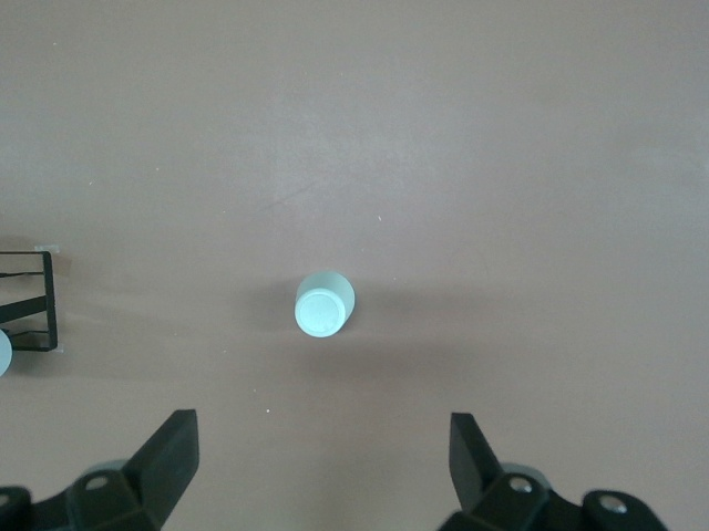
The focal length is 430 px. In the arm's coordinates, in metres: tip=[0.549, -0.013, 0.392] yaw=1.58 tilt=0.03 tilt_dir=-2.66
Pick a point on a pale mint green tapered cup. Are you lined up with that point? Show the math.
Pale mint green tapered cup: pixel (326, 293)
Going straight down, the gripper lands at: (349, 287)
Error right in the picture: about -0.025 m
Error up in the picture: about 0.002 m
Picture right, in the arm's axes = (cos(yaw), sin(yaw)) = (cos(1.58), sin(1.58)) = (-0.009, 1.000)
Picture up, in the arm's axes = (-sin(yaw), cos(yaw)) = (-1.000, -0.009)
Move = error right * picture right + error up * picture up = -0.025 * (-0.009, 1.000) + 0.002 * (-1.000, -0.009) = (-0.002, -0.025) m
Goal = tip + move = (0.549, -0.013) + (-0.002, -0.025) = (0.547, -0.038) m
Length of the move = sqrt((-0.002)^2 + (-0.025)^2) = 0.025 m
Lined up (within 0.02 m)? 0.025 >= 0.02, so no
